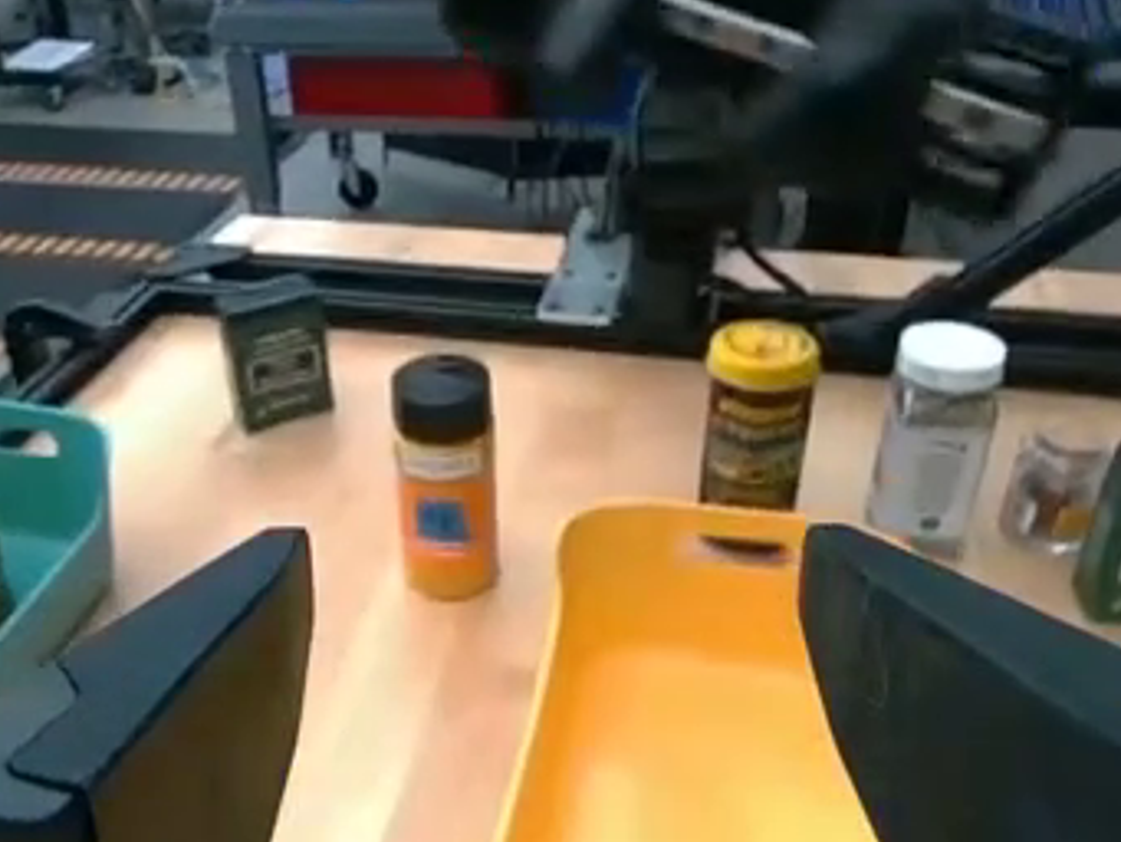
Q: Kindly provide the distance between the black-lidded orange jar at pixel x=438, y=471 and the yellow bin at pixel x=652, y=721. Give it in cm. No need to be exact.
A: The distance is about 14 cm.
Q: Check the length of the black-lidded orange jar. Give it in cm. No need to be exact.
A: It measures roughly 12 cm.
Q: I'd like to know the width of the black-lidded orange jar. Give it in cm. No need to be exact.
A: Best guess: 4 cm.
